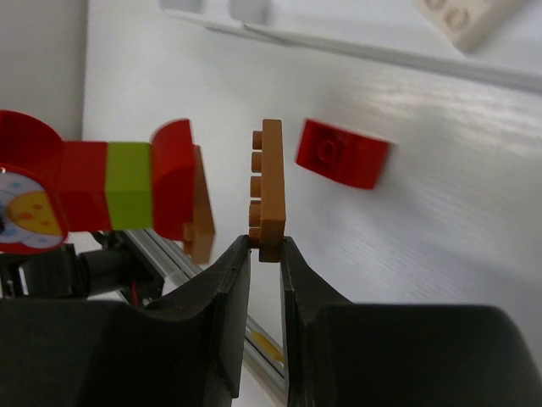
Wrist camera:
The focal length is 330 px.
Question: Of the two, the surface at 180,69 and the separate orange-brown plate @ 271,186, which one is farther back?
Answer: I think the surface at 180,69.

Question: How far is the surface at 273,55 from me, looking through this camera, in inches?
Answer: About 10.4in.

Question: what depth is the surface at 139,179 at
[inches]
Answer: Maybe 6.0in.

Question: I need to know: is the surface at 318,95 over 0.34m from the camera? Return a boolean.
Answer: False

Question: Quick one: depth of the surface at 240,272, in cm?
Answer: The camera is 10.2cm from the surface at 240,272.

